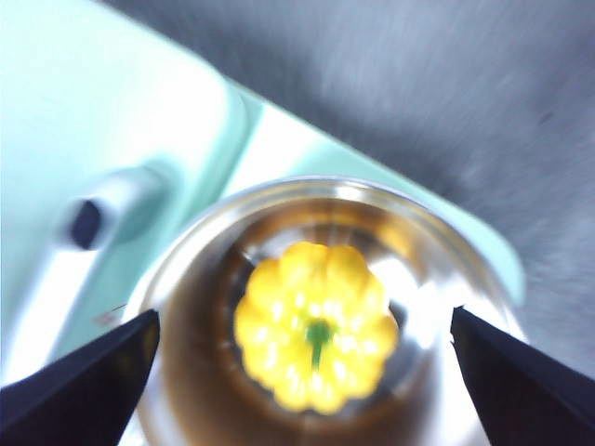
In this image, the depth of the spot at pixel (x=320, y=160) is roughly 22.3cm.
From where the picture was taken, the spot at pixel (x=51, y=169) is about 20.3cm away.
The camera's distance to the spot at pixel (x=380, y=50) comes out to 27.6cm.
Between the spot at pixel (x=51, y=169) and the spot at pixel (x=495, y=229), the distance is 26.4cm.
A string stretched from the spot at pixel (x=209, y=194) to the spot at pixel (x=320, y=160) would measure 6.1cm.
